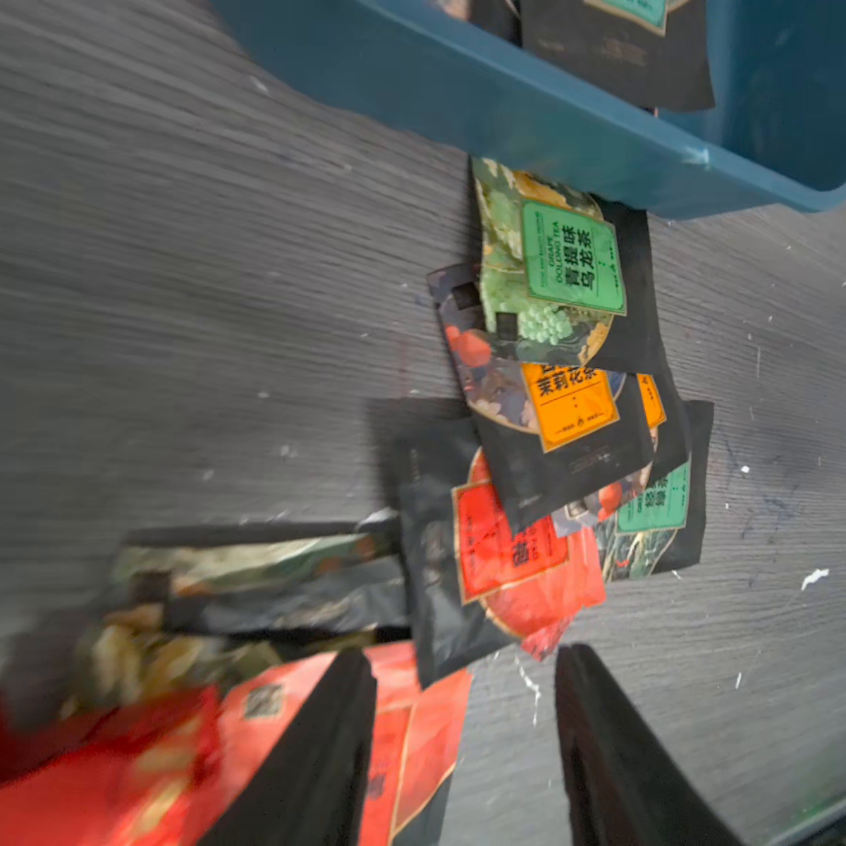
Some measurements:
Input: The distance from the gripper fingertips to the blurred red sachet at (118, 769) is what? Tell me briefly.
Output: Around 71 millimetres to the blurred red sachet at (118, 769).
